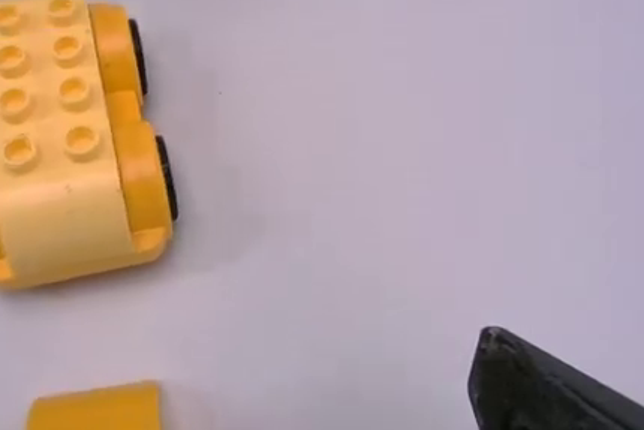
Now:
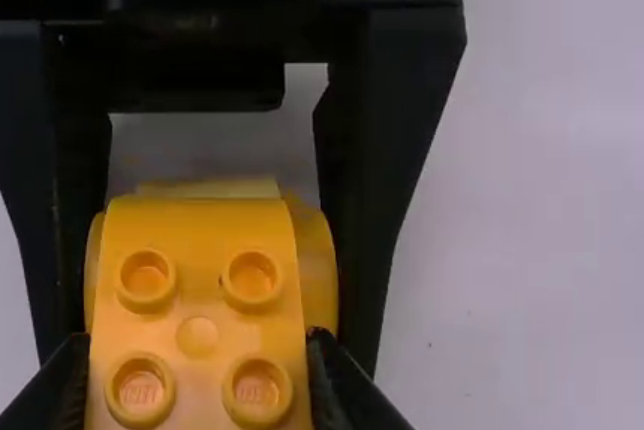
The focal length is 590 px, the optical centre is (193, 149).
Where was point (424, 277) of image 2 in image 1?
[199, 63]
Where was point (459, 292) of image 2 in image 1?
[223, 67]
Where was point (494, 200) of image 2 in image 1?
[246, 4]
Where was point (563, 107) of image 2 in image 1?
out of view
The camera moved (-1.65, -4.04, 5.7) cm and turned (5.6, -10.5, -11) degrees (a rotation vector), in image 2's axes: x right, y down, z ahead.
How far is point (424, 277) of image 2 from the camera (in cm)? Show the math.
In image 1: (199, 63)
Lens distortion: small
With the camera's turn undone = (199, 63) rotated by (-5.6, 10.5, 11) degrees = (319, 133)
Shift in y = 133 - 277 = -144 px
Pixels from centre = 133 - 149 = -16 px
Depth = (focal length × move down - pixels from centre × move ahead) / shift = (590 × (-4.04) - (-16) × 5.7) / (-144) = (-2383.6 - (-91.2)) / (-144) = -2292.4 / (-144) = 15.9 cm
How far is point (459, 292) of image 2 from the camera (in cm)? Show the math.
In image 1: (223, 67)
Lens distortion: small
With the camera's turn undone = (223, 67) rotated by (-5.6, 10.5, 11) degrees = (342, 141)
Shift in y = 141 - 292 = -151 px
Pixels from centre = 141 - 149 = -8 px
Depth = (focal length × move down - pixels from centre × move ahead) / shift = (590 × (-4.04) - (-8) × 5.7) / (-151) = (-2383.6 - (-45.6)) / (-151) = -2338 / (-151) = 15.5 cm
